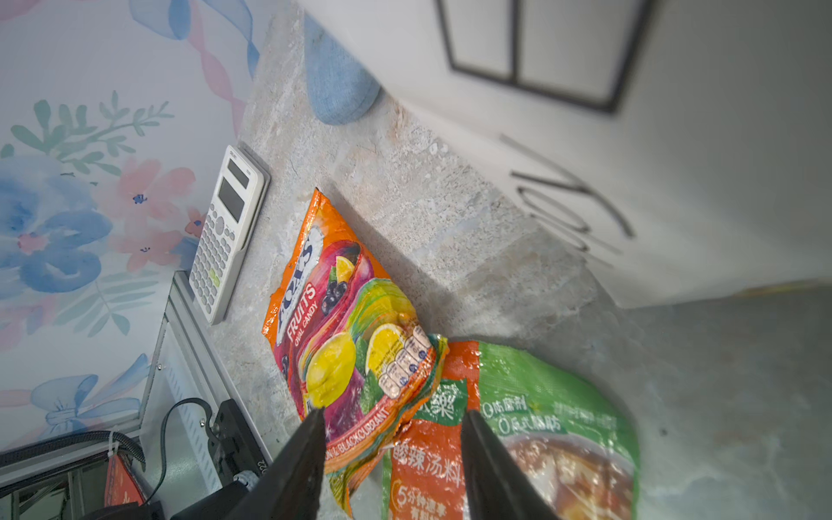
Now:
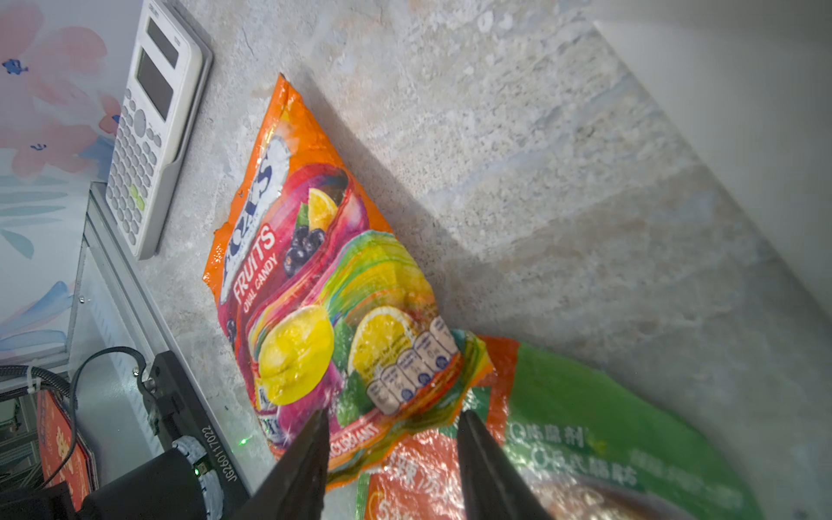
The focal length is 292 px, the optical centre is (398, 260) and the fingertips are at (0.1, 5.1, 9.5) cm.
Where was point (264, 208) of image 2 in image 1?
[308, 272]
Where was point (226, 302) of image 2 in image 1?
[281, 343]
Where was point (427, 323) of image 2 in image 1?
[411, 331]
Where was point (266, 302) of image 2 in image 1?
[310, 335]
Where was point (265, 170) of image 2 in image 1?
[307, 248]
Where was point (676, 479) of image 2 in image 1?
[580, 416]
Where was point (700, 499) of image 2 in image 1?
[595, 427]
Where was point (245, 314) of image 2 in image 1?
[296, 347]
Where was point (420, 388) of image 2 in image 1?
[411, 375]
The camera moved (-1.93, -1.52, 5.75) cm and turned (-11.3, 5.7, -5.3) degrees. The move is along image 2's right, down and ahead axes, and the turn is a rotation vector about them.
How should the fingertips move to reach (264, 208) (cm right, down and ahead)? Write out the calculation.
Match in image 1: (308, 272)
Lens distortion: small
Corrected for the turn = (308, 272) rotated by (11.3, -5.7, 5.3) degrees = (275, 203)
Shift in x = 275 - 264 = 11 px
Pixels from centre = 275 - 398 = -123 px
Depth = (focal length × move right - pixels from centre × move ahead) / shift = (292 × (-1.93) - (-123) × 5.75) / 11 = (-563.56 - (-707.25)) / 11 = 143.69 / 11 = 13.1 cm
Right of the camera = (x - centre x) × depth / focal length = (264 - 398) × 13.1 / 292 = -6.0 cm
Down from the camera = (y - centre y) × depth / focal length = (208 - 260) × 13.1 / 292 = -2.3 cm
Offset = (right, down, depth) - fingertips = (-6.0, -2.3, 13.1) - (0.1, 5.1, 9.5) = (-6.1, -7.4, 3.6) cm
Between the fingers? no
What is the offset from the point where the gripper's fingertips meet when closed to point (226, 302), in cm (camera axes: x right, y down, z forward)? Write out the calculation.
Match in image 1: (281, 343)
Lens distortion: small, but non-square pixels can throw off triangulation
Depth ≈ 15.9 cm
Right of the camera ≈ -9.3 cm
Down from the camera ≈ 2.1 cm
Offset = (right, down, depth) - fingertips = (-9.3, 2.1, 15.9) - (0.1, 5.1, 9.5) = (-9.4, -3.0, 6.4) cm
Between the fingers? no
